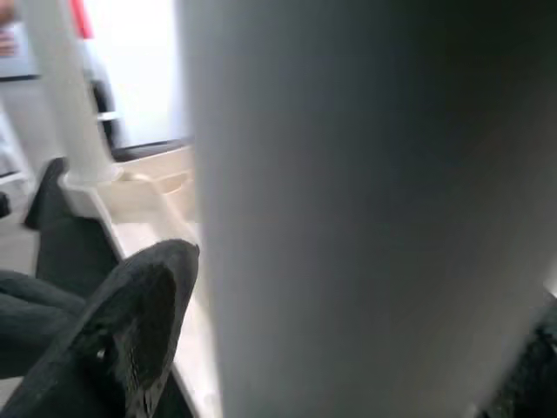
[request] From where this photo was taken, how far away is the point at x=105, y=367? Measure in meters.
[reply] 0.06 m
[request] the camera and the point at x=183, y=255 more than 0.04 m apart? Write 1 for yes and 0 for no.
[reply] 1
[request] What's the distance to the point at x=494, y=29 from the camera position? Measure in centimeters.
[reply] 6 cm
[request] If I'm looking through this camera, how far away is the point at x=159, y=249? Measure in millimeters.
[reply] 76 mm
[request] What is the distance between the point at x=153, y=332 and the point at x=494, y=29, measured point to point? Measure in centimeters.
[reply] 8 cm
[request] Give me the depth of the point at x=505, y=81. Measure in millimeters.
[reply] 64 mm
